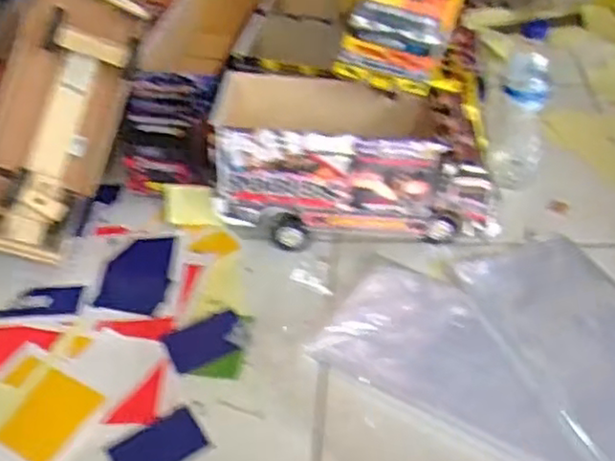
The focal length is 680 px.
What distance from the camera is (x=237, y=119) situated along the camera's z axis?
0.89 m

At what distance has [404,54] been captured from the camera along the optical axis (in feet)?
2.38

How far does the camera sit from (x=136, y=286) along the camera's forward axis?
879mm

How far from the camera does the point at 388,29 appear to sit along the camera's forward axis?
71.3cm

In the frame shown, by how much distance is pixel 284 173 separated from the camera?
76.3cm

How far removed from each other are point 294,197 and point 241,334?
0.17 metres

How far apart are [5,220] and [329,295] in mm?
396

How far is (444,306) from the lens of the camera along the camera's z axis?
2.509 ft

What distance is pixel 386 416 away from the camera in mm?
672

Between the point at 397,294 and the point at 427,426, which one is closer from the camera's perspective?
the point at 427,426

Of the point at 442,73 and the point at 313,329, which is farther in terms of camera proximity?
the point at 442,73

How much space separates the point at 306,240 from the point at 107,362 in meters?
0.27

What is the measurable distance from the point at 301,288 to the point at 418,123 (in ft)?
0.77

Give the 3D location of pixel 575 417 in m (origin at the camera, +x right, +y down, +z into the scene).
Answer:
(0.260, 0.181, 0.655)

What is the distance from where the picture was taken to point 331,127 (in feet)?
2.80

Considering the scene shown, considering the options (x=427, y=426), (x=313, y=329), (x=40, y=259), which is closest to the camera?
(x=427, y=426)

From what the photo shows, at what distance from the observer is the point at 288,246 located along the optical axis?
84.1 centimetres

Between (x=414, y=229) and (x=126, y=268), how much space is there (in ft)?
1.23

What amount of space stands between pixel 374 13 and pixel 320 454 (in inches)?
17.69

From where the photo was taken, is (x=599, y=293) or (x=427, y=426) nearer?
(x=427, y=426)

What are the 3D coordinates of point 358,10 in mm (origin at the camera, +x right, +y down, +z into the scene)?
(53, -231, 713)

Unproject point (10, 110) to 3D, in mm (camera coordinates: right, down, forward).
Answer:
(-340, -137, 782)

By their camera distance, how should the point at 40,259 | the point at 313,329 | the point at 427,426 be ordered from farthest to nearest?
the point at 40,259
the point at 313,329
the point at 427,426
